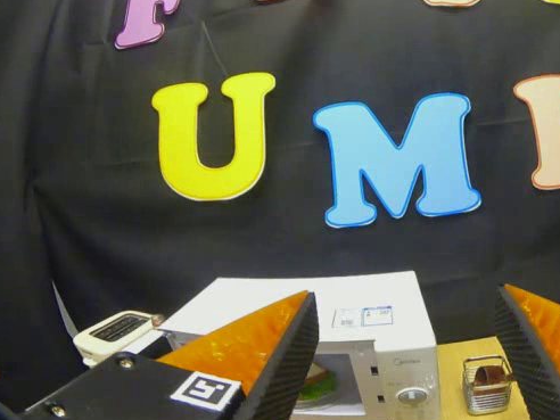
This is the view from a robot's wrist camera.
Distance of the point at (231, 118) from camera < 21 in?
Options: Yes | No
No
Distance of the point at (125, 270) from camera < 20 in?
Options: Yes | No
No
Distance of the point at (445, 339) from camera < 60 in?
Options: No | Yes
Yes
Distance of the point at (321, 31) from camera < 48 in?
Options: Yes | No
Yes
Distance of the point at (150, 99) from camera < 20 in?
Options: No | Yes
No
Distance of the point at (143, 8) from camera < 20 in?
Options: No | Yes
No
